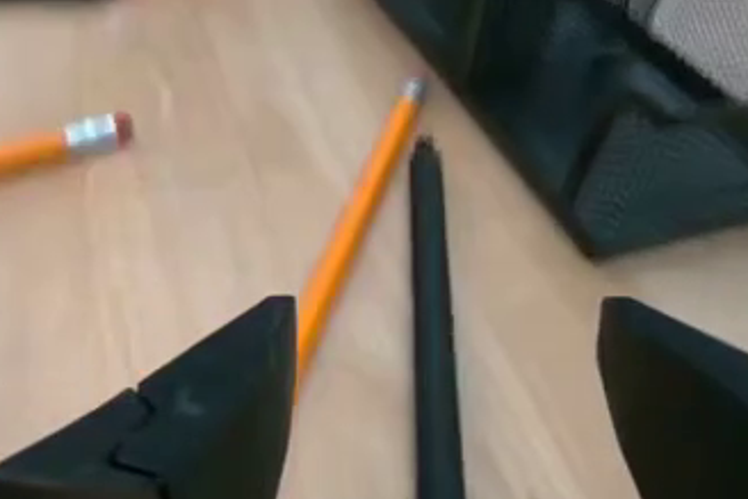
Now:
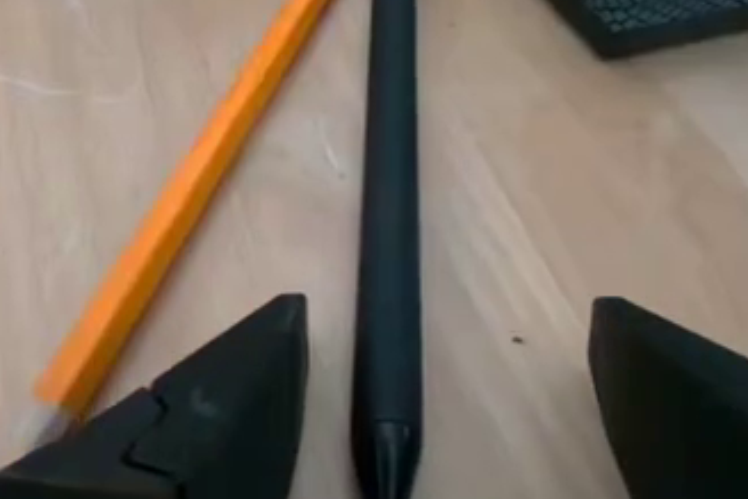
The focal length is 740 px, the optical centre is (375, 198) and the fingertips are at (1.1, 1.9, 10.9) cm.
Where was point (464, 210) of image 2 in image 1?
[490, 393]
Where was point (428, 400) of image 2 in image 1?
out of view
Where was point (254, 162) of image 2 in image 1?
[327, 347]
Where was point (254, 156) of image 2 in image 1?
[326, 341]
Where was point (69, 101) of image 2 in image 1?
[178, 287]
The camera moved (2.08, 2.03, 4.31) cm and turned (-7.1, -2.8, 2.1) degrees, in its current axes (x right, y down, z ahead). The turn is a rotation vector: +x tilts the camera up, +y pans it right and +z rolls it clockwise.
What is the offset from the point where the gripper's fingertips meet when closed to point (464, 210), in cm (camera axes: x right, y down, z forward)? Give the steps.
Match in image 1: (490, 393)
Lens distortion: small
Corrected for the turn = (490, 393) rotated by (7.1, 2.8, -2.1) degrees = (529, 294)
Parallax in y = 294 - 210 = 84 px
Pixels from centre = 294 - 198 = 96 px
Depth = (focal length * move down - pixels from centre * move ahead) / parallax = (740 * 2.03 - 96 * 4.31) / 84 = (1502.2 - 413.76) / 84 = 1088.44 / 84 = 13.0 cm
Right of the camera = (x - centre x) * depth / focal length = (464 - 375) * 13.0 / 740 = 1.6 cm
Down from the camera = (y - centre y) * depth / focal length = (210 - 198) * 13.0 / 740 = 0.2 cm
Offset = (right, down, depth) - fingertips = (1.6, 0.2, 13.0) - (1.1, 1.9, 10.9) = (0.5, -1.7, 2.1) cm
Between the fingers? no
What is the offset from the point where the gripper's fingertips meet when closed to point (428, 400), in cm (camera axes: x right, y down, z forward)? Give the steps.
Match in image 1: out of view, so can't triangulate
Estimated depth ≈ 10.9 cm
Right of the camera = (x - centre x) * depth / focal length = (428 - 375) * 10.9 / 740 = 0.8 cm
Down from the camera = (y - centre y) * depth / focal length = (400 - 198) * 10.9 / 740 = 3.0 cm
Offset = (right, down, depth) - fingertips = (0.8, 3.0, 10.9) - (1.1, 1.9, 10.9) = (-0.3, 1.1, 0.0) cm
Between the fingers? maybe
